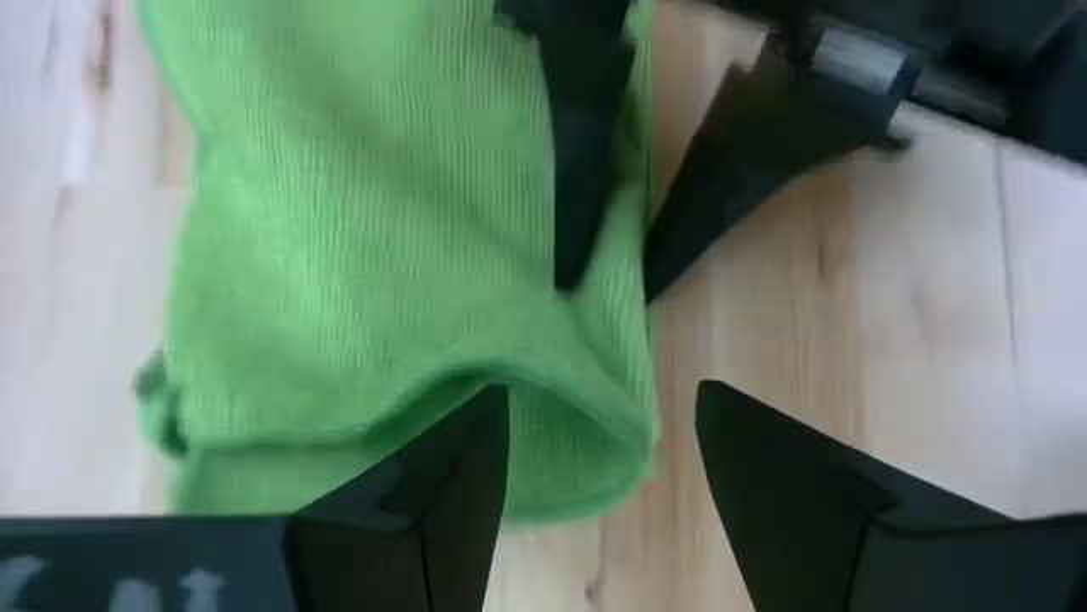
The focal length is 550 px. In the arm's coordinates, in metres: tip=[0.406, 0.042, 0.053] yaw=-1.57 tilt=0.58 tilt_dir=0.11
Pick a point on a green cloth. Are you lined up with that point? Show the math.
Green cloth: pixel (364, 298)
Spot straight below the gripper: (598, 414)
Offset right in the image ≈ -0.067 m
Offset up in the image ≈ 0.034 m
Image right, in the arm's axes = (cos(yaw), sin(yaw)) = (cos(-1.57), sin(-1.57)) = (0.001, -1.000)
Image up, in the arm's axes = (-sin(yaw), cos(yaw)) = (1.000, 0.001)
Move = offset right * image right + offset up * image up = -0.067 * (0.001, -1.000) + 0.034 * (1.000, 0.001) = (0.034, 0.067) m
Target = tip + move = (0.406, 0.042) + (0.034, 0.067) = (0.440, 0.109) m
Distance to move = sqrt(0.034^2 + 0.067^2) = 0.075 m
Lined up (within 0.02 m)? 0.075 >= 0.02, so no
